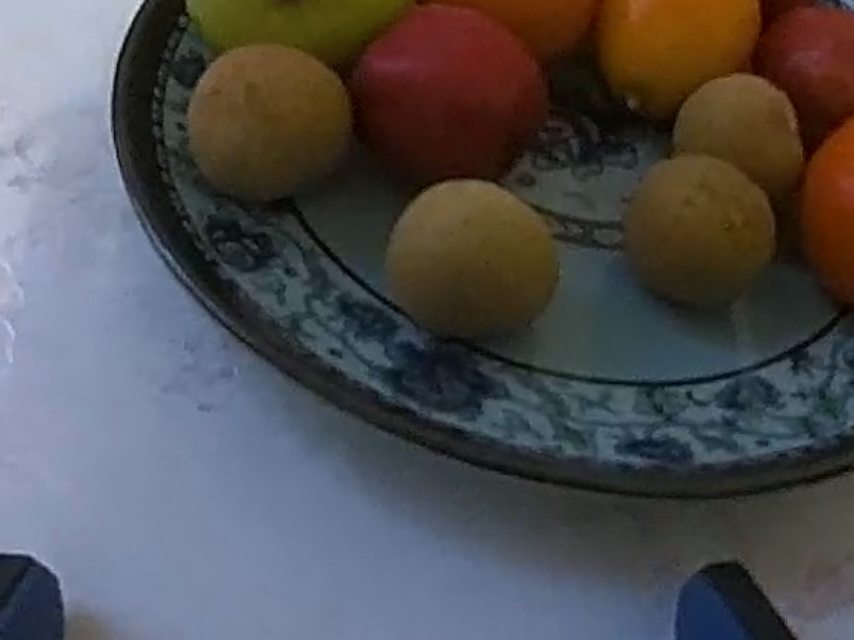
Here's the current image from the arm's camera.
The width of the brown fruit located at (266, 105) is 1.0 in.
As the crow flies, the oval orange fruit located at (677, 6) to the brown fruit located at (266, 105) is 3.1 in.
